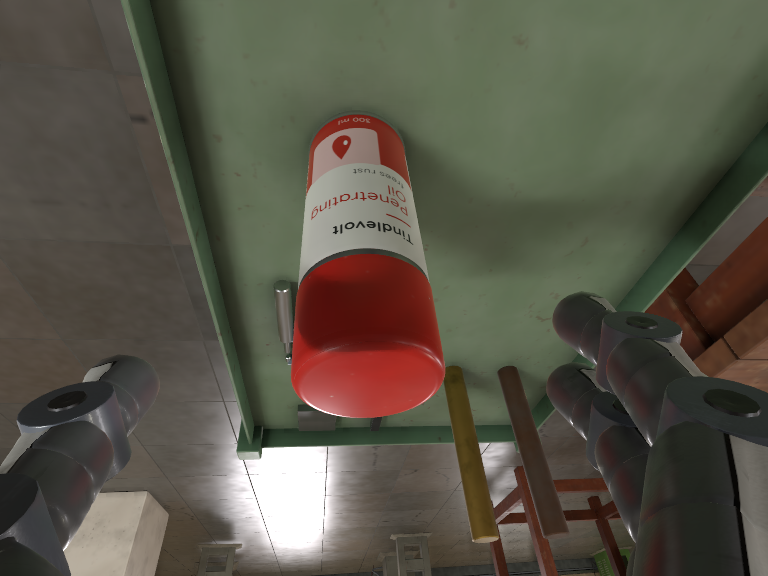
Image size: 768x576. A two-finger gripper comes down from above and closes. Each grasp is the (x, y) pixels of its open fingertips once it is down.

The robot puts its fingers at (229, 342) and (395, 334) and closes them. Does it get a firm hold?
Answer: No

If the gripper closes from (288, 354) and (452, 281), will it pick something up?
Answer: Yes

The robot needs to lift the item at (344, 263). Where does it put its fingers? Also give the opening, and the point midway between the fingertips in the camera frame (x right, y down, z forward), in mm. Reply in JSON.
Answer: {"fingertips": [[271, 329], [458, 319]], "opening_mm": 85, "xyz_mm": [-8, 16, 193]}

